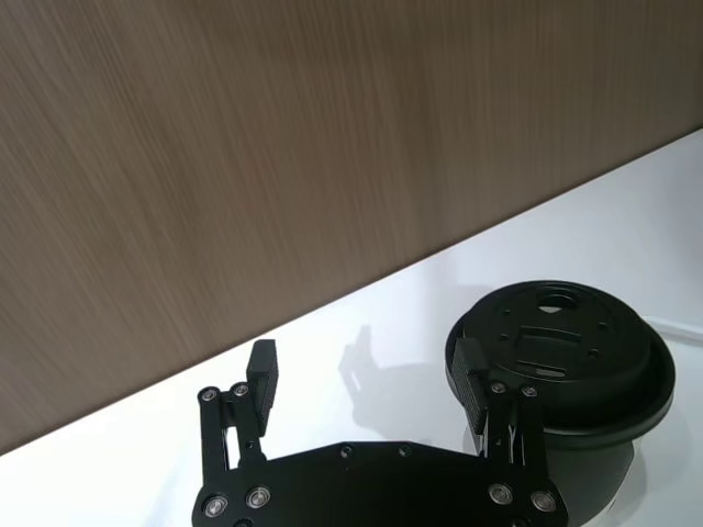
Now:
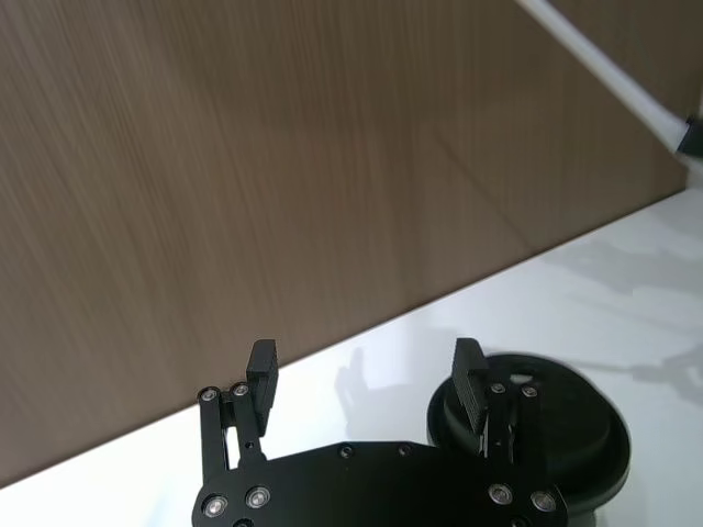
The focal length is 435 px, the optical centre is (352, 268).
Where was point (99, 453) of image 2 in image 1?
[122, 407]
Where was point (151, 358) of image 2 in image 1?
[164, 311]
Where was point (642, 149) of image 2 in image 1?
[678, 72]
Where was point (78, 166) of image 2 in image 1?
[70, 107]
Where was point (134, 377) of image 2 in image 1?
[150, 330]
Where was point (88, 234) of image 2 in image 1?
[88, 182]
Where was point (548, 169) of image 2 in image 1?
[574, 98]
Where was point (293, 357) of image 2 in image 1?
[309, 308]
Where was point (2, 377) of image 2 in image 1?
[18, 333]
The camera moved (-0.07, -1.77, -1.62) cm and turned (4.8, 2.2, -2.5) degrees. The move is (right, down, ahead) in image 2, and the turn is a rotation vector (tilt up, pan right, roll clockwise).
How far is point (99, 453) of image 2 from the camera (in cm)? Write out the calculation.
Match in image 1: (122, 407)
Lens distortion: small
With the camera's turn undone = (122, 407) rotated by (-4.8, -2.2, 2.5) degrees = (86, 441)
Shift in x = 86 - 99 = -13 px
Pixels from centre = 86 - 352 = -266 px
Depth = (focal length · move right - pixels from centre · move ahead) / shift = (435 · (-0.07) - (-266) · (-1.62)) / (-13) = (-30.45 - 430.92) / (-13) = -461.37 / (-13) = 35.5 cm
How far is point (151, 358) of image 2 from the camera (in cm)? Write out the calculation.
Match in image 1: (164, 311)
Lens distortion: small
With the camera's turn undone = (164, 311) rotated by (-4.8, -2.2, 2.5) degrees = (139, 340)
Shift in y = 340 - 358 = -18 px
Pixels from centre = 340 - 268 = 72 px
Depth = (focal length · move down - pixels from centre · move ahead) / shift = (435 · (-1.77) - 72 · (-1.62)) / (-18) = (-769.95 - (-116.64)) / (-18) = -653.31 / (-18) = 36.3 cm
